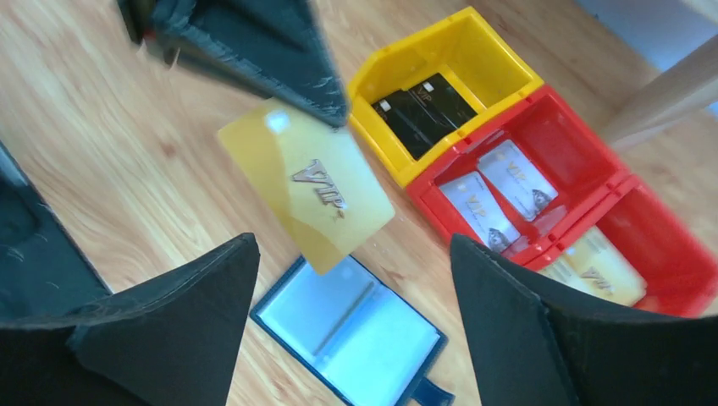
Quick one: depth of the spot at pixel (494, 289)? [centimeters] I'd estimate 10.3 cm.
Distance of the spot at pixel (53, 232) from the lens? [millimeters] Roughly 327 mm from the viewpoint.
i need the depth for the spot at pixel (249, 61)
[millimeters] Its depth is about 150 mm.
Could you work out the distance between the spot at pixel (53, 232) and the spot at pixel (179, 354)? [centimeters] 33.6 cm or so.
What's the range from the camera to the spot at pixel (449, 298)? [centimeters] The camera is 36.0 cm from the spot at pixel (449, 298).
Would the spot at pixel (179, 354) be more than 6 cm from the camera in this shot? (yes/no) Yes.
